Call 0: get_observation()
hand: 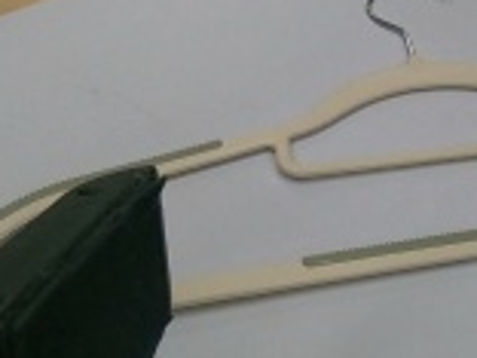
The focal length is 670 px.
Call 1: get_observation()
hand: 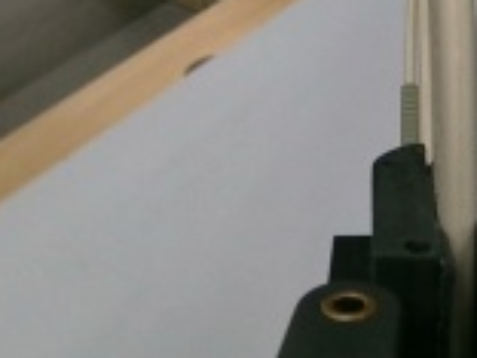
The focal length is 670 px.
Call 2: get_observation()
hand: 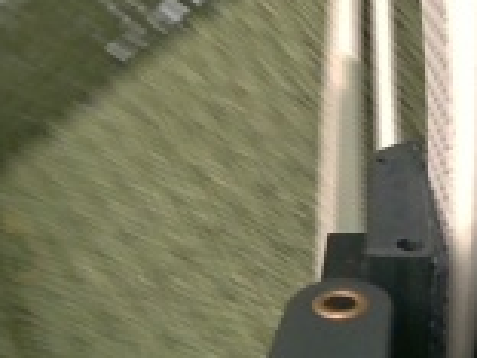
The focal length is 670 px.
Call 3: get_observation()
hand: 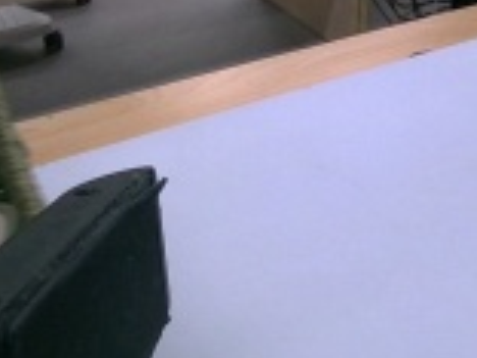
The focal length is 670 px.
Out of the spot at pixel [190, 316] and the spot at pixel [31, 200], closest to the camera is the spot at pixel [31, 200].
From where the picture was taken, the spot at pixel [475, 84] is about 20 in away.
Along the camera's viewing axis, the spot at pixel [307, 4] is 80 in out.
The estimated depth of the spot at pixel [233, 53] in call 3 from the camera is 76 in.
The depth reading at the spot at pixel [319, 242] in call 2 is 9 in.
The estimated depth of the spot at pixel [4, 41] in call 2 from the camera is 12 in.
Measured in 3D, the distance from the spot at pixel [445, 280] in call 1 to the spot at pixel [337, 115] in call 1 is 16 in.
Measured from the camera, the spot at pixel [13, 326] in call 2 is 11 in away.
